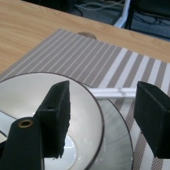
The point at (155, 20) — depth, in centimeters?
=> About 176.2 centimeters.
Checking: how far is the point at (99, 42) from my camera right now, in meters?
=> Around 0.356 meters.
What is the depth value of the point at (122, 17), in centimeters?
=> 168.3 centimeters from the camera.
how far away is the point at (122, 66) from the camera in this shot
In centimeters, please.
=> Around 30.7 centimeters.
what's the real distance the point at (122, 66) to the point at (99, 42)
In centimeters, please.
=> ~8.3 centimeters
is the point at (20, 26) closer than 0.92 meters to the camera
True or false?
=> true
